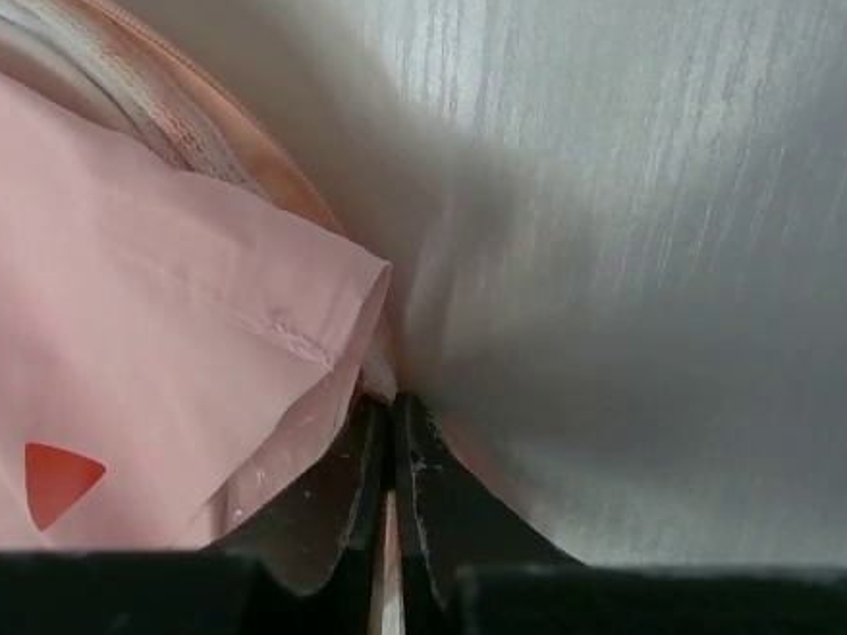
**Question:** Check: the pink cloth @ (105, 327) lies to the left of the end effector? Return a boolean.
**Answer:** true

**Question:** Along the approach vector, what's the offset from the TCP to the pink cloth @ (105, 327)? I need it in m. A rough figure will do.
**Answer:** approximately 0.01 metres

